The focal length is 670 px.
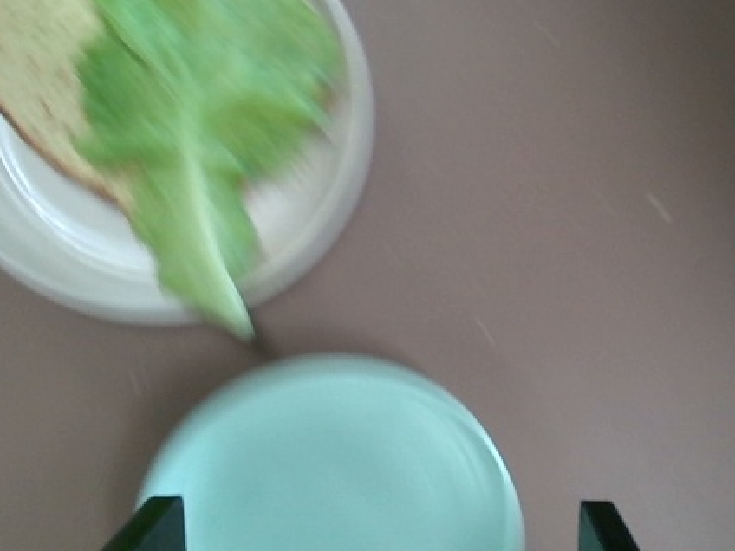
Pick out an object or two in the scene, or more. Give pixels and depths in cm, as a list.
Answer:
- bread slice (16, 49): 30.7 cm
- beige plate (326, 210): 33.5 cm
- lettuce leaf (205, 78): 29.4 cm

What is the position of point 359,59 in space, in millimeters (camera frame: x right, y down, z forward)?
(-3, -104, 324)

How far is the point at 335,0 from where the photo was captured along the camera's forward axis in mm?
316

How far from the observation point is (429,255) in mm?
363

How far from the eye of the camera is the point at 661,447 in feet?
1.287

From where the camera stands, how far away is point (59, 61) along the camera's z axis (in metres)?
0.309

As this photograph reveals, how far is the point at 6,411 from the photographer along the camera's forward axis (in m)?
0.350

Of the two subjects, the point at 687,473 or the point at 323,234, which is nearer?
the point at 323,234

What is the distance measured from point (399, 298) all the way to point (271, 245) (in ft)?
0.247

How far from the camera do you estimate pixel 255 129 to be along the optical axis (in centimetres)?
30.9

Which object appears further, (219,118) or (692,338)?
(692,338)

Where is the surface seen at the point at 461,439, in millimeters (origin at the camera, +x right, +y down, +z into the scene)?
(51, 89, 360)

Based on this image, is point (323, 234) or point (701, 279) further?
point (701, 279)

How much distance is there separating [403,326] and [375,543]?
122 millimetres

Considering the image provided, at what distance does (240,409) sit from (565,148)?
22.2cm

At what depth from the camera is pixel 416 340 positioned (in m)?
0.368

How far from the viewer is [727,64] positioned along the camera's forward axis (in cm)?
37.0

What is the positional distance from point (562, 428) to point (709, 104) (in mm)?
208
